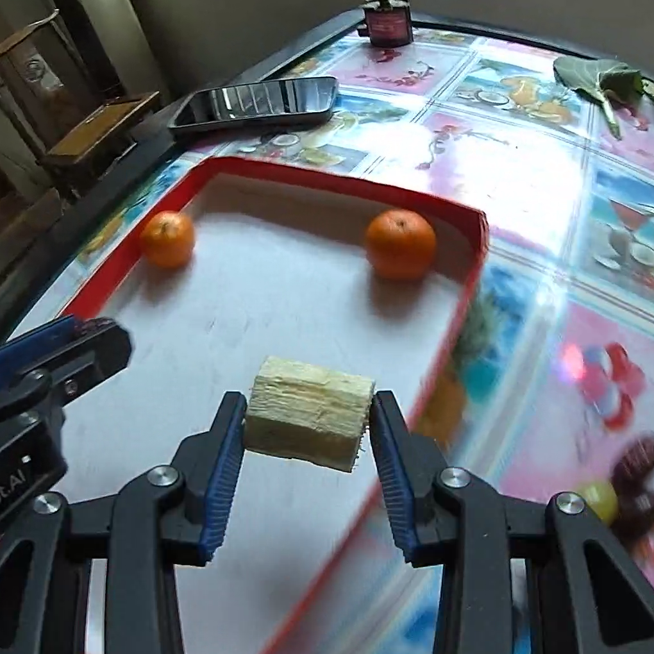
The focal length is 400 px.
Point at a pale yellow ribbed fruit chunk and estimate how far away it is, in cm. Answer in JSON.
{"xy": [308, 419], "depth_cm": 10.5}
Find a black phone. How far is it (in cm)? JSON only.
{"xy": [256, 100], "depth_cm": 34.8}
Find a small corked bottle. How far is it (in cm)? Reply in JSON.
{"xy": [386, 14], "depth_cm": 36.8}
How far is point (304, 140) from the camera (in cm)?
30.8
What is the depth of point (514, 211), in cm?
21.9
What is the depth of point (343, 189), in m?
0.227
